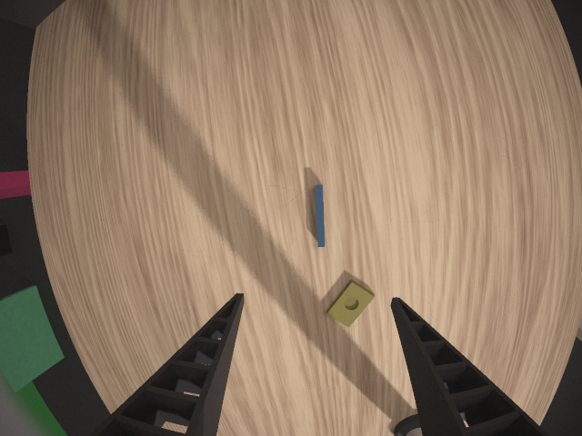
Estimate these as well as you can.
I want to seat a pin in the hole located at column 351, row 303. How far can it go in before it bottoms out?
0.4 cm
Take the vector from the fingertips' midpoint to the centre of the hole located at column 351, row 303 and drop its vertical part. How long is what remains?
13.2 cm
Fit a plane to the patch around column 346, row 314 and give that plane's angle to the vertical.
89°
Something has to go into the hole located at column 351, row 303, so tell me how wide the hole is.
2.0 cm
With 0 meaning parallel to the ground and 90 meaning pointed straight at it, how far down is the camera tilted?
77°
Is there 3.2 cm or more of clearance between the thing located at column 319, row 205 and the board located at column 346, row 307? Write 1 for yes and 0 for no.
1
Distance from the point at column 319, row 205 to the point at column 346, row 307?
15.2 cm
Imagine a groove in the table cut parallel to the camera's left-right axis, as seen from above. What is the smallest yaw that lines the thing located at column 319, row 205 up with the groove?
87°
